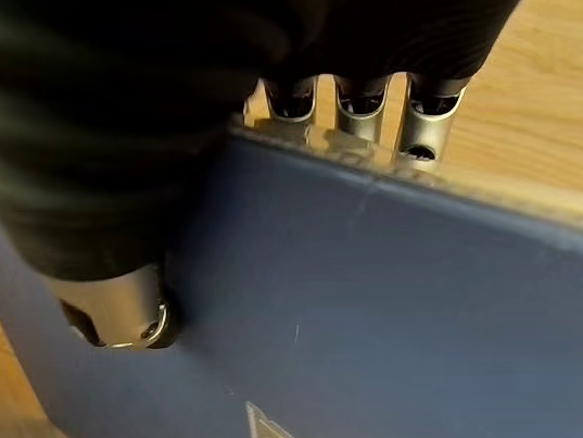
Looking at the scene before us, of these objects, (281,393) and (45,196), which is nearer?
(45,196)

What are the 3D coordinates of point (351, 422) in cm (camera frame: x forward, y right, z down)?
(9.2, 1.7, 5.6)

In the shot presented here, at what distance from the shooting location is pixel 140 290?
3.19 inches

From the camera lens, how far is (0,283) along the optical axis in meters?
0.142

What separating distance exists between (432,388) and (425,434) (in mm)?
15

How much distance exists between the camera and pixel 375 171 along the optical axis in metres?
0.067

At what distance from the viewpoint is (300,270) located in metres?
0.082

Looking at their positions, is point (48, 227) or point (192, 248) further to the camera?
point (192, 248)

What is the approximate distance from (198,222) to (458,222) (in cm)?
5.8

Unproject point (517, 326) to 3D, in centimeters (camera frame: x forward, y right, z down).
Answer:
(6.7, 4.3, 2.1)

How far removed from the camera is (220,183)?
0.260 feet

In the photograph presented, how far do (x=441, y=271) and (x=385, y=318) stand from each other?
17 millimetres

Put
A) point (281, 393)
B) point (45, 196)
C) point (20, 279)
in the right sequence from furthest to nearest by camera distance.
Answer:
point (20, 279), point (281, 393), point (45, 196)

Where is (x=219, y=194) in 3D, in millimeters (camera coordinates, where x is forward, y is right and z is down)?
(81, -17, -6)

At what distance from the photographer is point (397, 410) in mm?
85

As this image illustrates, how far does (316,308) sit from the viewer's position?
0.084m

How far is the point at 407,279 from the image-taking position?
0.238ft

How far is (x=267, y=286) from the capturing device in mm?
88

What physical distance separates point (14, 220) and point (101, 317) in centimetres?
3.1

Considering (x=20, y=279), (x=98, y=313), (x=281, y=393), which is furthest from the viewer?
(x=20, y=279)

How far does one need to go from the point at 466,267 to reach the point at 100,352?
0.134m

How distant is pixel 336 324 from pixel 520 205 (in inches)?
1.79
